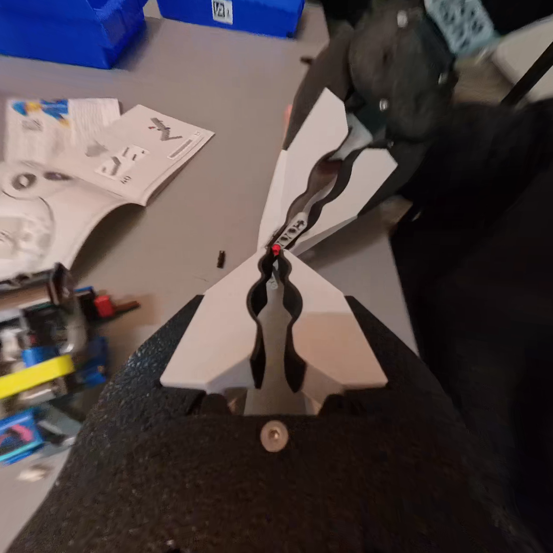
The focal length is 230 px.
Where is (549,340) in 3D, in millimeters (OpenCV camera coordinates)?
(162, 38, 138)

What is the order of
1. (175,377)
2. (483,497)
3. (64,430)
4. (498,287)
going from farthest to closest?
(498,287)
(64,430)
(175,377)
(483,497)

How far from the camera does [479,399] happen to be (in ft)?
0.508

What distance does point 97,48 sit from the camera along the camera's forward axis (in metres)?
0.299

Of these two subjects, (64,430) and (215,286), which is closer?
(215,286)

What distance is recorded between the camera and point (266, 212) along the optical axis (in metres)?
0.147

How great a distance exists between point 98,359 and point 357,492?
16.3 cm

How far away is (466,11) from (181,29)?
49.6 cm

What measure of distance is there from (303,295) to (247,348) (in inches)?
1.36

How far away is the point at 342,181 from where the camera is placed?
15.2 cm

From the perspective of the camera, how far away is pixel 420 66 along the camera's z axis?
13.5 cm

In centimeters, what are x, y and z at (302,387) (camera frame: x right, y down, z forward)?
(0.8, 3.5, 7.3)

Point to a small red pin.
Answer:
(275, 249)

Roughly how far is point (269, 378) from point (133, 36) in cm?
54.3

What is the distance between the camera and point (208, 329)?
0.266ft

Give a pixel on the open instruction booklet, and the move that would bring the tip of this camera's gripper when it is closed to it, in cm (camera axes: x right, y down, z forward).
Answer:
(119,155), offset (-16.3, -11.1, 8.9)

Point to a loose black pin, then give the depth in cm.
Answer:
(221, 259), 20.1 cm

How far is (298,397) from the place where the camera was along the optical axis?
0.163 metres

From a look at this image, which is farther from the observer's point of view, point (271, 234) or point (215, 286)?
point (271, 234)

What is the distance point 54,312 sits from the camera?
124 millimetres
